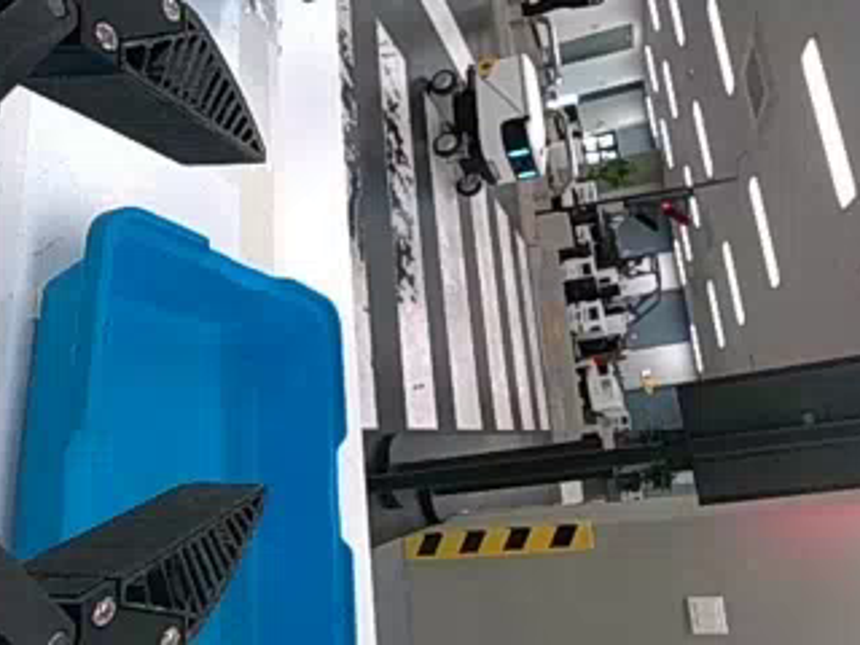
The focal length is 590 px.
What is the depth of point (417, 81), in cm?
381.9
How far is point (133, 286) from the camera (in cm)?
37.8
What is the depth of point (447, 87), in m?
4.031
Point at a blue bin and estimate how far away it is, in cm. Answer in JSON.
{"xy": [189, 388], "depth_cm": 43.6}
